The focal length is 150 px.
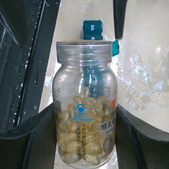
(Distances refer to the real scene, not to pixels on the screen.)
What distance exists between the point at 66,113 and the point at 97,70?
0.121ft

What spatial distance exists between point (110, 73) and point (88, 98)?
25mm

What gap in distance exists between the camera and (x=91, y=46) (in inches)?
3.60

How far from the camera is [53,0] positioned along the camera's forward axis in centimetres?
35.2

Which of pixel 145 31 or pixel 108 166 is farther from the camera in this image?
pixel 145 31

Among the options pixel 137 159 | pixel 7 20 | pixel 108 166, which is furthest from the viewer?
pixel 108 166

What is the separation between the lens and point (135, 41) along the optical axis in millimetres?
331

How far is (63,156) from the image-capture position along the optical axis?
4.61 inches

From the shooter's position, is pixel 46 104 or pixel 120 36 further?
pixel 46 104

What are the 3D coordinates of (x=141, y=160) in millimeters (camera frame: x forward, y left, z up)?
(68, -27, -36)

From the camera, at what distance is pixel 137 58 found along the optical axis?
322 millimetres

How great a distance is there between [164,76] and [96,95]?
270mm

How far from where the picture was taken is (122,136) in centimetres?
10.5

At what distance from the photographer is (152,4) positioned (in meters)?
0.353

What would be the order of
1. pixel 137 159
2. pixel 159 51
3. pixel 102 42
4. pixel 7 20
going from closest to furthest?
pixel 137 159, pixel 102 42, pixel 7 20, pixel 159 51

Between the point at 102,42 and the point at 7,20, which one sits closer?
the point at 102,42

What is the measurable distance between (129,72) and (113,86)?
22.4 cm

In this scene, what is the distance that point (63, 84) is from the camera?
102mm

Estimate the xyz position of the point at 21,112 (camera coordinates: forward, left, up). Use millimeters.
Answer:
(296, 124, -55)

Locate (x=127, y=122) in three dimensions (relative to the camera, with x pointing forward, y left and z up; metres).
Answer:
(0.094, -0.027, -0.024)

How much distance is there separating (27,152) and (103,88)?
58 millimetres

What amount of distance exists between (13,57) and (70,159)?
0.269 m

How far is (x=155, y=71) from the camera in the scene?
315 mm
